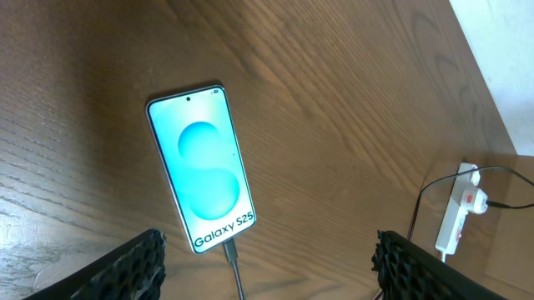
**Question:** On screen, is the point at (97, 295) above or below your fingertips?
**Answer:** below

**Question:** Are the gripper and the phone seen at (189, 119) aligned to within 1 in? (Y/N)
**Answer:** N

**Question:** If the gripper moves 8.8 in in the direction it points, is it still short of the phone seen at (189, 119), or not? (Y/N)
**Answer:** N

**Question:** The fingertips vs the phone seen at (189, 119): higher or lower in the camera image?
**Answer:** lower

